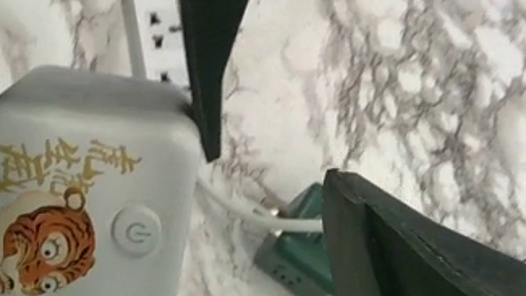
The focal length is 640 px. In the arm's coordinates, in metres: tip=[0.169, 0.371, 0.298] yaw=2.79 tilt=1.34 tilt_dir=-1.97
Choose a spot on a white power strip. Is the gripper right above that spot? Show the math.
White power strip: at (156, 52)
Going straight down, the gripper lands at: (151, 204)
Error right in the picture ≈ 0.035 m
Error up in the picture ≈ 0.189 m
Picture right, in the arm's axes = (cos(yaw), sin(yaw)) = (cos(2.79), sin(2.79)) = (-0.939, 0.344)
Picture up, in the arm's axes = (-sin(yaw), cos(yaw)) = (-0.344, -0.939)
Move = error right × picture right + error up × picture up = 0.035 × (-0.939, 0.344) + 0.189 × (-0.344, -0.939) = (-0.098, -0.165) m
Goal = tip + move = (0.169, 0.371) + (-0.098, -0.165) = (0.071, 0.206) m
Distance to move = √((-0.098)² + (-0.165)²) = 0.192 m
Lined up (within 0.02 m)? 0.192 ≥ 0.02, so no
